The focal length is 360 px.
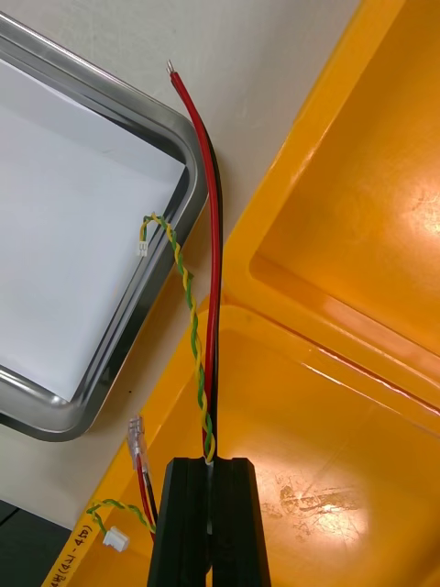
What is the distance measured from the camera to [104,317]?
0.28 m

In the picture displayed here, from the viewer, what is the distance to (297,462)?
0.31m

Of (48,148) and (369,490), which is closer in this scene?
(48,148)

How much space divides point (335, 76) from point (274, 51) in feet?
0.25

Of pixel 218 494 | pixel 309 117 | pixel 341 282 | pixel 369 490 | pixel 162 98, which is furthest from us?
pixel 369 490

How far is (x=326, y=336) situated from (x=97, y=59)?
223mm

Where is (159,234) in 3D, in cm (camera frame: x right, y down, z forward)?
(-3.7, -4.0, 24.9)

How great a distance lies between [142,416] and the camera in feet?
0.75

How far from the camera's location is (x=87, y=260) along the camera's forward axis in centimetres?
26.4

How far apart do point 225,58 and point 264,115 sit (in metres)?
0.04

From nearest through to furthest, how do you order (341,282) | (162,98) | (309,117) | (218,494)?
(218,494) → (309,117) → (162,98) → (341,282)

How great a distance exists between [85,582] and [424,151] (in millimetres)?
430

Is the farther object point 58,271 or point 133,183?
point 58,271

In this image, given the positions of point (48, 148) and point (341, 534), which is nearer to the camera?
point (48, 148)

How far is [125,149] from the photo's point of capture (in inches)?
9.45

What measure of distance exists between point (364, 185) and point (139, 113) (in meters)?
0.15

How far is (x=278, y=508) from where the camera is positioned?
1.055 feet

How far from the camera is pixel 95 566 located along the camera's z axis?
12.35 inches

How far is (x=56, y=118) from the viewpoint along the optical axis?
0.24 meters

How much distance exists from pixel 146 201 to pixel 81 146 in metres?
0.06

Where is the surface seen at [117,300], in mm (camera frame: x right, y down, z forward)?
(-71, 5, 272)

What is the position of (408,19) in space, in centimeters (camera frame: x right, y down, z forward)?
(11.8, -16.4, 21.5)

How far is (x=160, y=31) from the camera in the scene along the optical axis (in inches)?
8.75
